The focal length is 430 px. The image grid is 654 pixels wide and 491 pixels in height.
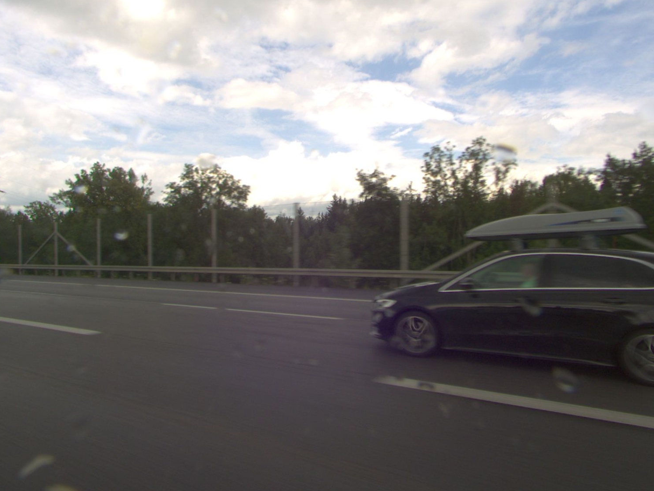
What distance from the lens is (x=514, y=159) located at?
2161 inches

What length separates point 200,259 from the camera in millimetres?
56288

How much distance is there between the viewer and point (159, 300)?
45.0 feet

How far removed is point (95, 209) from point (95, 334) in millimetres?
68002

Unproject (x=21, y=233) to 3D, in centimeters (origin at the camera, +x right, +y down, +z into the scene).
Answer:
(-2756, -99, 3781)

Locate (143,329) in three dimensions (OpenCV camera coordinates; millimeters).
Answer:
(-3699, 1615, 8495)

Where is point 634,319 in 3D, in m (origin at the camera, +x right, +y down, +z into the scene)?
(3.42, 0.79, 4.92)

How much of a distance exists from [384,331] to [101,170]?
72792 mm

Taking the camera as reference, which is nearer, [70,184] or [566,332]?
[566,332]

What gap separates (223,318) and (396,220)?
33.8 metres

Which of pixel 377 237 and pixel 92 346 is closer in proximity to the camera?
pixel 92 346

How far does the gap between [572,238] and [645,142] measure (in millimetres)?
59800

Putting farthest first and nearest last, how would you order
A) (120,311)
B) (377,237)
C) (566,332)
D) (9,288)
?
(377,237)
(9,288)
(120,311)
(566,332)

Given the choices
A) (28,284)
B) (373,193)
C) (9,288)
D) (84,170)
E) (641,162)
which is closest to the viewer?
(9,288)

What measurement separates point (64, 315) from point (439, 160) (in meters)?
51.2

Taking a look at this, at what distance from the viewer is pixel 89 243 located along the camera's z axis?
61.3m

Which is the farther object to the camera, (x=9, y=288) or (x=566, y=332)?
(x=9, y=288)

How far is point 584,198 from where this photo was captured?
46068mm

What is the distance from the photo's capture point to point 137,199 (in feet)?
231

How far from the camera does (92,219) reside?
67.0 m

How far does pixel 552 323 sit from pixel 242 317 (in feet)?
21.8

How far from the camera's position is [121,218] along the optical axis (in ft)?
215

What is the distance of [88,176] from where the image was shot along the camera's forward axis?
68530 mm
